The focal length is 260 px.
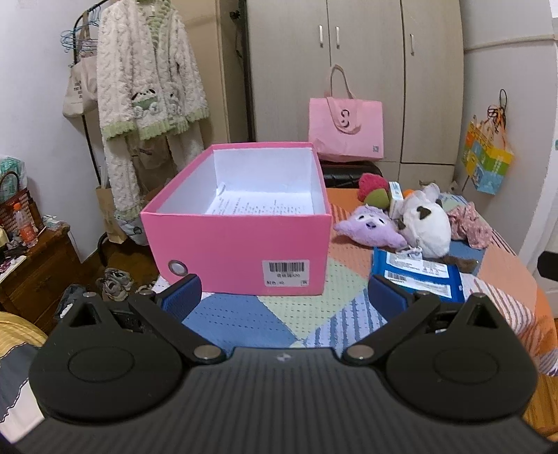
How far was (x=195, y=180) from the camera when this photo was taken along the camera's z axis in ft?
1.37

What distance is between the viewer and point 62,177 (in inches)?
40.47

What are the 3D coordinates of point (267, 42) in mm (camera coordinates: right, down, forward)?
(-64, -758, 964)

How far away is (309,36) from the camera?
36.88 inches

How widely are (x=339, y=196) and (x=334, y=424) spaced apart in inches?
20.24

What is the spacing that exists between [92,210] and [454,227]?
1686 millimetres

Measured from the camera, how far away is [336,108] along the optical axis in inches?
40.23

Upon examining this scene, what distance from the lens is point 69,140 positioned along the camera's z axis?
1.04 metres

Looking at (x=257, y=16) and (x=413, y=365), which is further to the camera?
(x=257, y=16)

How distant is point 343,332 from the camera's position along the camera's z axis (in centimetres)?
24.7

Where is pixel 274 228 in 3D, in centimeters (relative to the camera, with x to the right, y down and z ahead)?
(-0.7, 1.2, 25.0)

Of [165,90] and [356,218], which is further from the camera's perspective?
[165,90]

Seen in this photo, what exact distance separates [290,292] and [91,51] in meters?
1.48

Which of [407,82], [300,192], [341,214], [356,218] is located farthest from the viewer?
[407,82]

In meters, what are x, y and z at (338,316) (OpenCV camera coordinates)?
(0.062, 0.111, 0.268)

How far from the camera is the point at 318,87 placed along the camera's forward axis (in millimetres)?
1047

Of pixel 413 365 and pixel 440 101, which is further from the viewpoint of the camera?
pixel 440 101

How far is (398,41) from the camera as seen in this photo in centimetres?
90.3

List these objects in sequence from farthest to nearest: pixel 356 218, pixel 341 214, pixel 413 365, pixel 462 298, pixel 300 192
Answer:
pixel 300 192 → pixel 341 214 → pixel 356 218 → pixel 462 298 → pixel 413 365

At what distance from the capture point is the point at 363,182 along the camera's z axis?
0.49 metres

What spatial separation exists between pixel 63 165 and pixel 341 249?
146.7cm

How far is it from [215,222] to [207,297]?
10.7 centimetres

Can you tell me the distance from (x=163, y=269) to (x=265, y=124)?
98.4cm
